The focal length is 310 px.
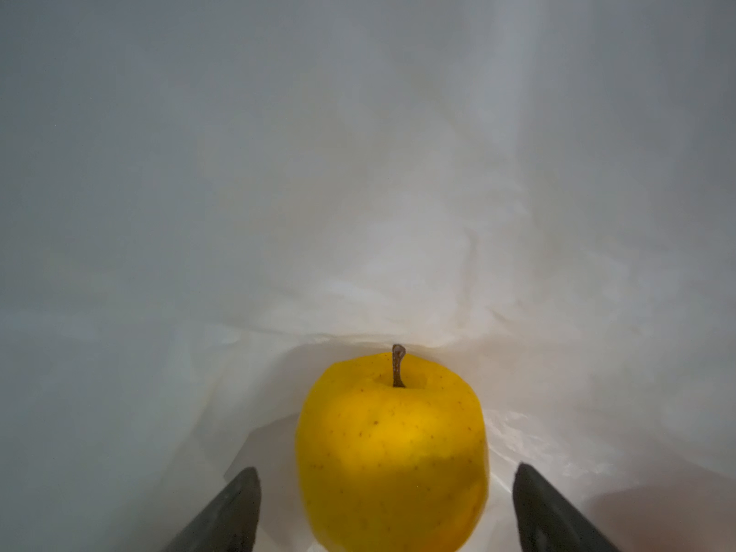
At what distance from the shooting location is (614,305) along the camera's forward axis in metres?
0.19

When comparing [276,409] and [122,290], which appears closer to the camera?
[276,409]

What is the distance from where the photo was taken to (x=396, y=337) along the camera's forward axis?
18.3cm

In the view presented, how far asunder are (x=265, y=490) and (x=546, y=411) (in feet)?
0.51

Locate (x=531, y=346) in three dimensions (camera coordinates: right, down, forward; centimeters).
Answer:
(9.8, 4.0, 17.8)

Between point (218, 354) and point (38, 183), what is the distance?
19.6 cm

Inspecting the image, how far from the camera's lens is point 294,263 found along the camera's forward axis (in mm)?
215

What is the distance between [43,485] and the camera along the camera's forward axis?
16.0 centimetres

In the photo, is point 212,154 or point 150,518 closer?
point 150,518

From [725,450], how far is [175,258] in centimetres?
34.4

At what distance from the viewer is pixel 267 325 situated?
0.19 metres

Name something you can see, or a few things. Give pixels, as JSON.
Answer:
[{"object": "yellow apple", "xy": [392, 454]}]

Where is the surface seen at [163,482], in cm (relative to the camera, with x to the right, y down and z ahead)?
(-10.4, 9.9, 15.7)

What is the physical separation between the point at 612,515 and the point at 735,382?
108 millimetres

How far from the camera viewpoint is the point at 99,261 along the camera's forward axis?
220 mm

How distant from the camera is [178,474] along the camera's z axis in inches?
6.24

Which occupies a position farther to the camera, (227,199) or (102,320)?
(227,199)

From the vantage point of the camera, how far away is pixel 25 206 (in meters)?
0.24
